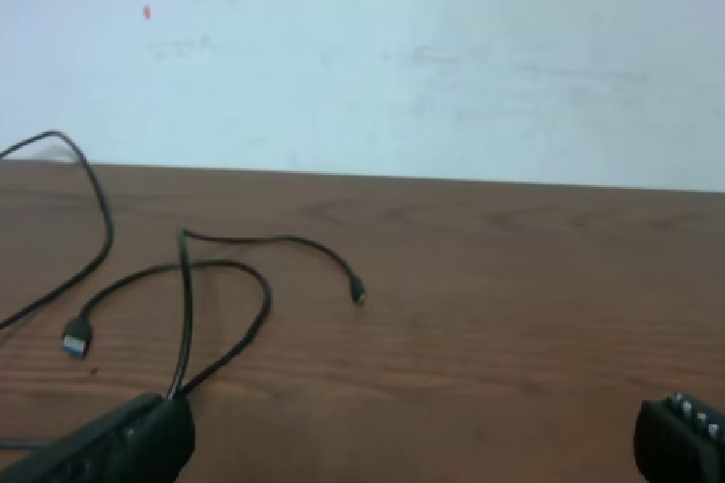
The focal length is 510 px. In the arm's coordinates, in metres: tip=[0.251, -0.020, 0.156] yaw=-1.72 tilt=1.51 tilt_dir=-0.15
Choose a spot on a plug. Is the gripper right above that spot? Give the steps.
Plug: pixel (77, 338)
Where the gripper would land: below the picture
Gap right in the picture ~ -0.206 m
Gap up in the picture ~ 0.184 m
Picture right, in the arm's axes = (cos(yaw), sin(yaw)) = (cos(-1.72), sin(-1.72)) = (-0.149, -0.989)
Picture up, in the arm's axes = (-sin(yaw), cos(yaw)) = (0.989, -0.149)
Move = gap right * picture right + gap up * picture up = -0.206 * (-0.149, -0.989) + 0.184 * (0.989, -0.149) = (0.213, 0.176) m
Goal = tip + move = (0.251, -0.020) + (0.213, 0.176) = (0.464, 0.156) m
Length of the move = sqrt(0.213**2 + 0.176**2) = 0.276 m
Lined up (within 0.02 m)? 0.276 >= 0.02, so no
